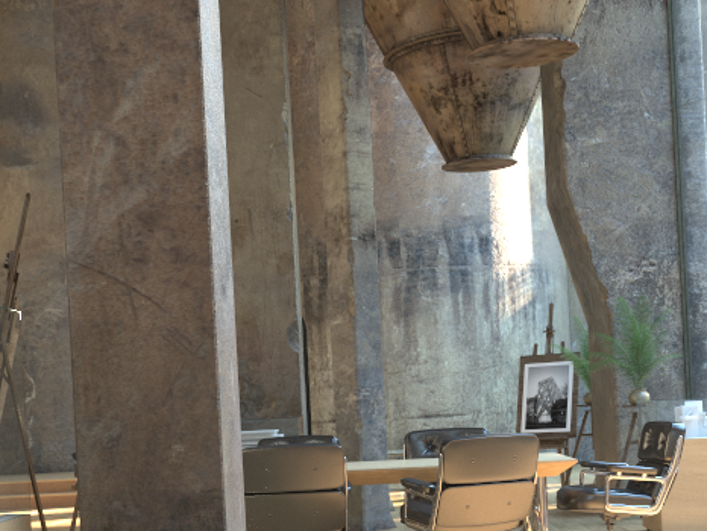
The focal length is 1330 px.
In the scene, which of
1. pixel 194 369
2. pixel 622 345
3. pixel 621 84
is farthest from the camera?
pixel 621 84

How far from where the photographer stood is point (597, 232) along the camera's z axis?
11930 mm

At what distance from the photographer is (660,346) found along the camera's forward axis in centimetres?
1182

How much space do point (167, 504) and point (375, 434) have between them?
6.22 meters

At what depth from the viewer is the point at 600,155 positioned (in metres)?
12.0

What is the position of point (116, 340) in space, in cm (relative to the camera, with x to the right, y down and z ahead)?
(-98, 31, 547)

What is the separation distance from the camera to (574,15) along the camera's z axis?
33.5 feet

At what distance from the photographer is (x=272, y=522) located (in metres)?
7.52

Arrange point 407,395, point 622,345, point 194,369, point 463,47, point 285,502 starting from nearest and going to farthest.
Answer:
1. point 194,369
2. point 285,502
3. point 622,345
4. point 463,47
5. point 407,395

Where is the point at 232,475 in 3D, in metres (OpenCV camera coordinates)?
(-0.52, 0.91, 5.71)

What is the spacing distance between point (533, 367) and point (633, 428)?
3824 mm

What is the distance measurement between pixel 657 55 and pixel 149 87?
744cm

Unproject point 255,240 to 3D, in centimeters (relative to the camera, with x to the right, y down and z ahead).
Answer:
(-92, -23, 1252)

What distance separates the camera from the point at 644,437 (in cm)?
875

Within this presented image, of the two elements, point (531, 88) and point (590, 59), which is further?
point (531, 88)

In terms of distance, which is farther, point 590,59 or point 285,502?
point 590,59

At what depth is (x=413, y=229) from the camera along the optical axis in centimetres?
1901

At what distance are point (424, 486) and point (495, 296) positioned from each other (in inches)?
466

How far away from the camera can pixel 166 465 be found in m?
5.41

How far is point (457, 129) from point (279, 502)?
7913 millimetres

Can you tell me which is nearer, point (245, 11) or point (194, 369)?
point (194, 369)

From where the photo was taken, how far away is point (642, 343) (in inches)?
438

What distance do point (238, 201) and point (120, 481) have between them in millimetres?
7301
